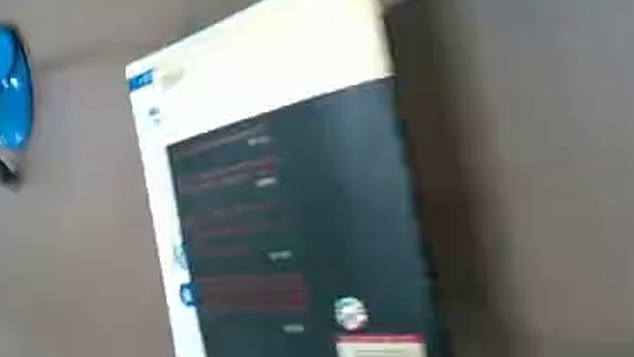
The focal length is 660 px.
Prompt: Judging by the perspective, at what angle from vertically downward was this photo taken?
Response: 46 degrees

